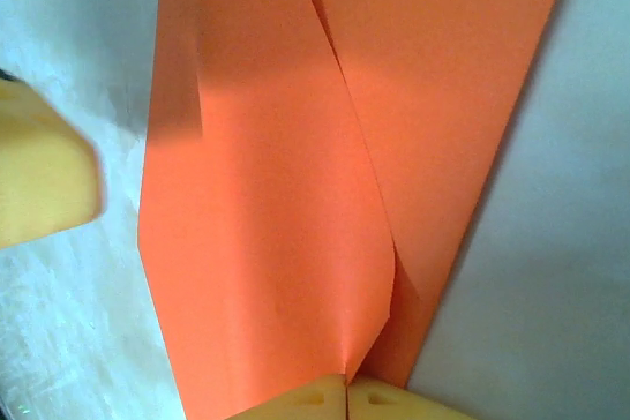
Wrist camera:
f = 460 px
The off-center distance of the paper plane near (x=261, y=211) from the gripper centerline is 1.8 cm to the left.
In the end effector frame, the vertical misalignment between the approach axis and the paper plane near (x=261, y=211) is 3.3 cm up.
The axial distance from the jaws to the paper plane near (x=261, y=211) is 2.1 cm.
